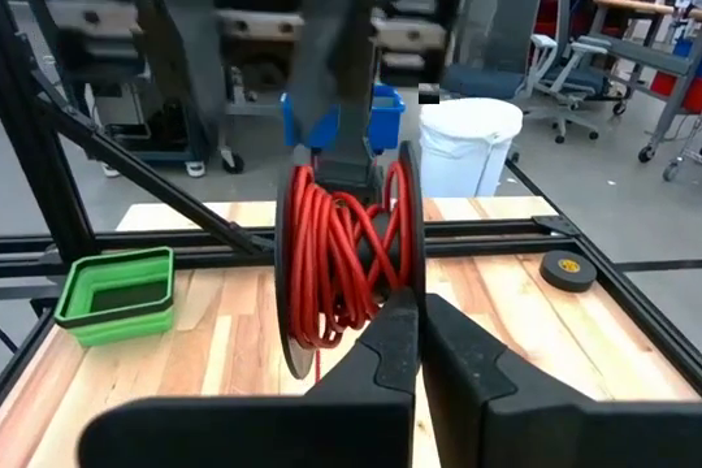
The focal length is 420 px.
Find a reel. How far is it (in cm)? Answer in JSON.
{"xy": [329, 228], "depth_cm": 13.5}
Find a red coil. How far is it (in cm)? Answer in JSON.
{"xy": [332, 285], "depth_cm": 13.5}
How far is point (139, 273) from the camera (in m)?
0.527
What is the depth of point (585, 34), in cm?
350.2
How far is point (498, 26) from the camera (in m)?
2.668
